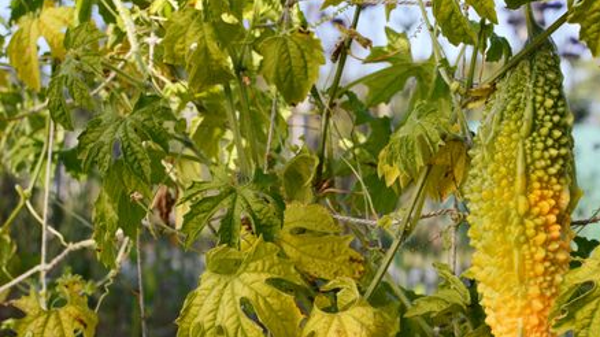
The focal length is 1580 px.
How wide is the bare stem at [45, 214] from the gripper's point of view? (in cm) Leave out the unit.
0.4
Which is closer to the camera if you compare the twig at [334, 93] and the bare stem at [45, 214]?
twig
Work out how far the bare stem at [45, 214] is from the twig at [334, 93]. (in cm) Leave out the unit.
31.5
